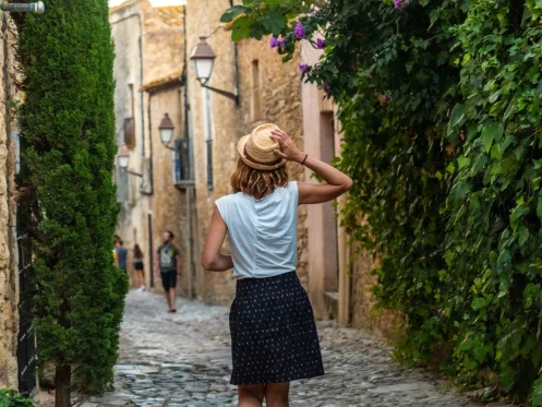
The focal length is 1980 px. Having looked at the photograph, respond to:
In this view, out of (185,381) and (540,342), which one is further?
(185,381)

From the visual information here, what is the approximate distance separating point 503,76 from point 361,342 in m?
10.7

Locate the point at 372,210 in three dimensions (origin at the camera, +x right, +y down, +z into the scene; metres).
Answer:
(0.88, 0.06, 17.21)

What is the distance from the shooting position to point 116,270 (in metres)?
12.9

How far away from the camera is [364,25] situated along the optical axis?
1448cm

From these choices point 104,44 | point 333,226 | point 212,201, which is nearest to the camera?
point 104,44

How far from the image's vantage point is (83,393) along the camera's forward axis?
13.1 m

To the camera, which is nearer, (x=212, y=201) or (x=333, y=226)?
(x=333, y=226)

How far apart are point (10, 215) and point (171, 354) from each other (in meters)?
9.45

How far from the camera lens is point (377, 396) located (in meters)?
14.3

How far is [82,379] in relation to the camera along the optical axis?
40.6 ft

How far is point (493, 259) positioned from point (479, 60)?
111cm

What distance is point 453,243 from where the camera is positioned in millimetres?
13262

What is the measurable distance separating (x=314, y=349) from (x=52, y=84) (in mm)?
3906

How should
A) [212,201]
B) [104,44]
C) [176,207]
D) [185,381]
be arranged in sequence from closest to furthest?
[104,44]
[185,381]
[212,201]
[176,207]

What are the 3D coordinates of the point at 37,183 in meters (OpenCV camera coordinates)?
(-1.40, -0.12, 11.82)

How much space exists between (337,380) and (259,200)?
8036 mm

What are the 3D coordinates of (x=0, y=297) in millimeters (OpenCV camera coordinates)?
(-1615, 560, 11786)

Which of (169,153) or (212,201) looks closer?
(212,201)

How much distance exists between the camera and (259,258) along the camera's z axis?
27.1 feet

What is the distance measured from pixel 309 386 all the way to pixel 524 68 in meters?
6.41

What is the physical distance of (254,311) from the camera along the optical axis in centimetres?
825

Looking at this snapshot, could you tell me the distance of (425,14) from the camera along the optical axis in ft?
45.4
